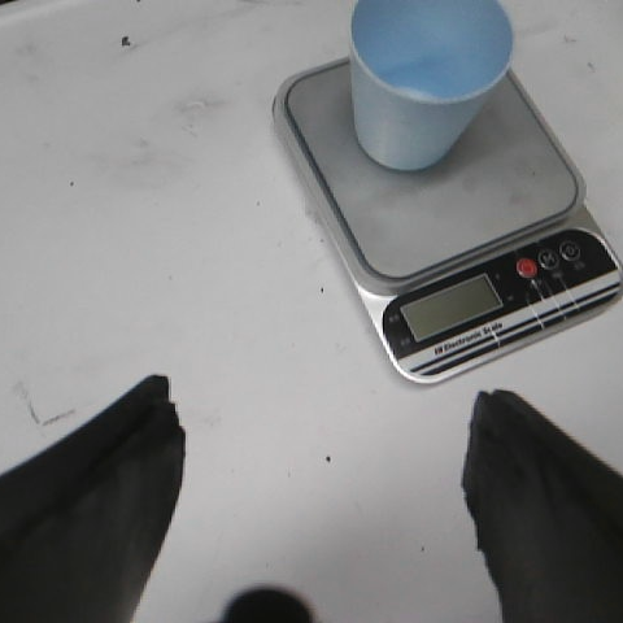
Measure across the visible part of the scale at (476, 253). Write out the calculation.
Actual size ≈ 14.3 cm
Edge pixels: (338, 247), (556, 140)
Size in the image = √((556 − 338)² + (247 − 140)²) = 243 px
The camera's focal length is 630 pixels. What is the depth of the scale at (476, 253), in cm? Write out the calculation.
Depth = focal length × actual size / size in the image = 630 × 14.3 / 243 = 37.1 cm
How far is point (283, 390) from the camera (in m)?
0.348
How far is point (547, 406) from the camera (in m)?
0.354
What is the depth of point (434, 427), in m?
0.346
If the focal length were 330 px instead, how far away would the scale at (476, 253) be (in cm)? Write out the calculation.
Depth = focal length × actual size / size in the image = 330 × 14.3 / 243 = 19.4 cm
